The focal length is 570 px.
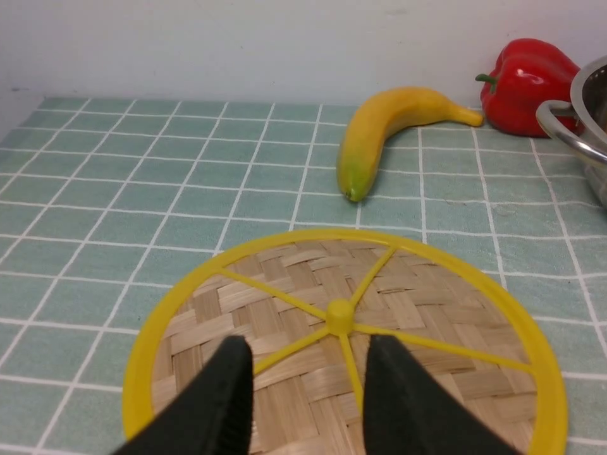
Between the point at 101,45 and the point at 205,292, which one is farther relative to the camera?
the point at 101,45

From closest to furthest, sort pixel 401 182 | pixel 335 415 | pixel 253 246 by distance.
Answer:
pixel 335 415 < pixel 253 246 < pixel 401 182

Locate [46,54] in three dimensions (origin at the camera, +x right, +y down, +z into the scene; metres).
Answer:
(-0.253, -0.171, 0.564)

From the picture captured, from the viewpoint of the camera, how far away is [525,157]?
46.7cm

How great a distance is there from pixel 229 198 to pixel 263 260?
0.344ft

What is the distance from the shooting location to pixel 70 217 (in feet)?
1.373

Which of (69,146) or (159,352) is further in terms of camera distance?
(69,146)

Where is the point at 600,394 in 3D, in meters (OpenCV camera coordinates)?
(0.148, 0.083, 0.285)

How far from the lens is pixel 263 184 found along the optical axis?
44.6 cm

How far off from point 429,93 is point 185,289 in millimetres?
294

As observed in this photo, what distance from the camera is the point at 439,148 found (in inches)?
18.96

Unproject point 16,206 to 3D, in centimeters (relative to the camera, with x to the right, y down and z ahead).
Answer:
(-21.8, -1.6, 43.3)

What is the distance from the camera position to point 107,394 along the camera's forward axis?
292 mm

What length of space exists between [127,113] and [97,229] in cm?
18.8

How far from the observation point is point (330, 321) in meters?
0.281

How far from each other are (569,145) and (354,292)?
0.176m

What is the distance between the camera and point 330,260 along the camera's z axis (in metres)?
0.337

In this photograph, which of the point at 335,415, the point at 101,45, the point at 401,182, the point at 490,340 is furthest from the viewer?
the point at 101,45

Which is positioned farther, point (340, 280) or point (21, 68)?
point (21, 68)

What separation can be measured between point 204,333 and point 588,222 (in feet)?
0.897

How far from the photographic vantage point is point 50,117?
21.77 inches

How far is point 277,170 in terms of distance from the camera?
18.23 inches

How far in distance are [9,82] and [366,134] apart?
0.389 meters
